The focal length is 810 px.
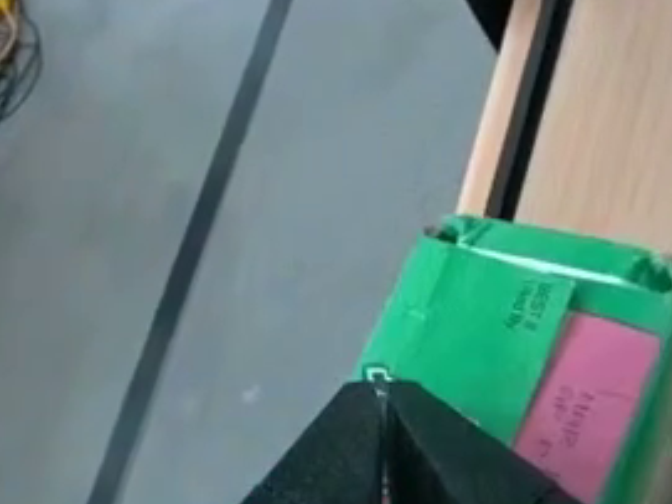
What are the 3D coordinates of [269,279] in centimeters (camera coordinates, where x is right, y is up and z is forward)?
(-12.5, -5.1, 147.7)

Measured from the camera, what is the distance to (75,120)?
206.6 cm

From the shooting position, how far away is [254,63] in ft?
5.781

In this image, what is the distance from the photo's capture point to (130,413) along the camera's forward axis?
60.30 inches

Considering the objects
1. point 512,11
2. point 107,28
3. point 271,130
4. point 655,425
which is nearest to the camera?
point 655,425

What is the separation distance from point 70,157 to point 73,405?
68.2 centimetres

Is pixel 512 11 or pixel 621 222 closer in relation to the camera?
pixel 621 222

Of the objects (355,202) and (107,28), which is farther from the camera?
(107,28)

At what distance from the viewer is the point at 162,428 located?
146.9 cm

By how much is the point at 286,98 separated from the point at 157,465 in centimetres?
76.7

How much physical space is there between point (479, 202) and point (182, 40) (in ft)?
5.815

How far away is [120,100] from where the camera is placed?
198.7cm

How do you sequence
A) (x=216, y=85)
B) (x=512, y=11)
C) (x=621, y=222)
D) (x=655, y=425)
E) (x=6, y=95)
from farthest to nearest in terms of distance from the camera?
(x=6, y=95), (x=216, y=85), (x=512, y=11), (x=621, y=222), (x=655, y=425)

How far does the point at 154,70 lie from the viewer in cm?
195.5

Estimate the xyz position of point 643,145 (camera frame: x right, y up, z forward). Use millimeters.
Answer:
(91, 32, 242)

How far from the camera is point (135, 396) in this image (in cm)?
154.2

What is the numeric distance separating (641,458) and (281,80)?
1.637 m

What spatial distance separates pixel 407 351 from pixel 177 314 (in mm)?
1491

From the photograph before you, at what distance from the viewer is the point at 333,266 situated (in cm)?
141.1

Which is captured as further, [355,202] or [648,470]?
[355,202]

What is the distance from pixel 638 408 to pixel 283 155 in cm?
151.0

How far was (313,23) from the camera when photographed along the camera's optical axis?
1707 mm

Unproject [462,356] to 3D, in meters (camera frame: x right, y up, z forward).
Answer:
(0.018, -0.015, 0.114)
